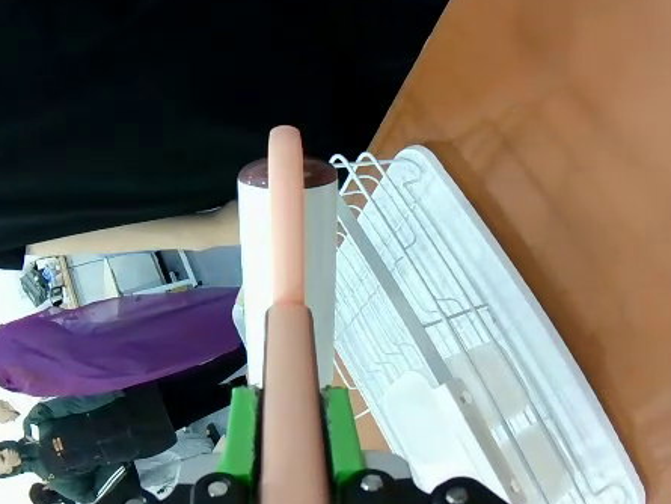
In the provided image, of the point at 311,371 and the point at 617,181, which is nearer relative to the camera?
the point at 311,371

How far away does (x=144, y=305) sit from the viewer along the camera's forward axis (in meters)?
2.206

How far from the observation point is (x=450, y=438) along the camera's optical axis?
0.380 metres

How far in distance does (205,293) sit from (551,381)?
2065 mm

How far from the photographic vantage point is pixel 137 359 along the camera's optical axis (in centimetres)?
205.6

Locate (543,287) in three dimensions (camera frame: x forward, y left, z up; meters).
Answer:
(0.454, -0.181, -0.029)

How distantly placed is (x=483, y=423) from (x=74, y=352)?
78.86 inches

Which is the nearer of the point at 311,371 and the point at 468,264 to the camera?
the point at 311,371

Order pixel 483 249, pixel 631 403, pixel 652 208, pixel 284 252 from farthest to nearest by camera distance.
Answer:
1. pixel 483 249
2. pixel 631 403
3. pixel 652 208
4. pixel 284 252

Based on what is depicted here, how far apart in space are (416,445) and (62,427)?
2.813 meters

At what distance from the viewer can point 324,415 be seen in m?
0.137

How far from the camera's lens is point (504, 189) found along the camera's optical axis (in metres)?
0.470

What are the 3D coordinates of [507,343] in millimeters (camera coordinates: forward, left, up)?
(466, -153, -80)

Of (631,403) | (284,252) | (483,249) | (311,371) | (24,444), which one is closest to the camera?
(311,371)

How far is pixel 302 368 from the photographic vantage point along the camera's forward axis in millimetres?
146

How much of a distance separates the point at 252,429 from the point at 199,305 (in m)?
2.228

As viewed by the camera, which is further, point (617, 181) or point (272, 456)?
point (617, 181)

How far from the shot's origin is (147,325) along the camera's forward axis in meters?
2.124

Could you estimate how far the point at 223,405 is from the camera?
2983 mm

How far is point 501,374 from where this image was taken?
0.413 metres

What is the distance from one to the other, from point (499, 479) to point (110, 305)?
6.971 feet

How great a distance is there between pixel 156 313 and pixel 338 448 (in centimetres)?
218.8

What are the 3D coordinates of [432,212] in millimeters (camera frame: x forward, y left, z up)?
(532, -95, 40)
